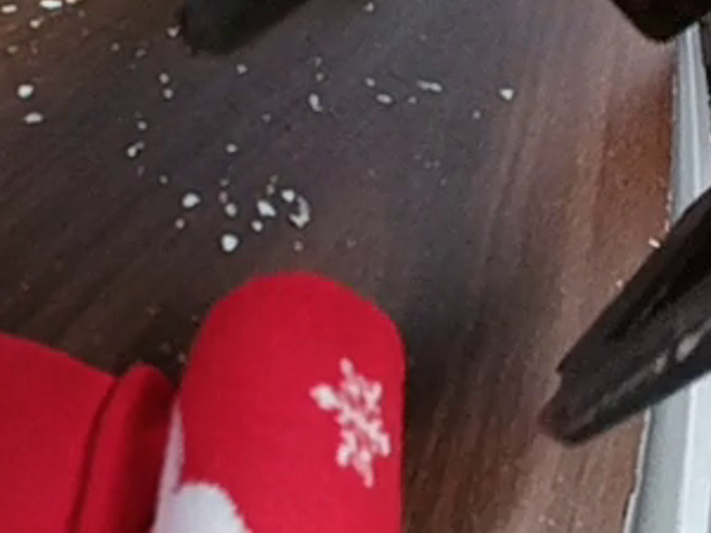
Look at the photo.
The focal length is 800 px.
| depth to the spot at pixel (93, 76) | 0.182 metres. |
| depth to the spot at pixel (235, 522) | 0.083 metres. |
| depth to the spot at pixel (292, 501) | 0.086 metres. |
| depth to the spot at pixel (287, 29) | 0.230 metres. |
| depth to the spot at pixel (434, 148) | 0.219 metres. |
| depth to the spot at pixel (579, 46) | 0.320 metres. |
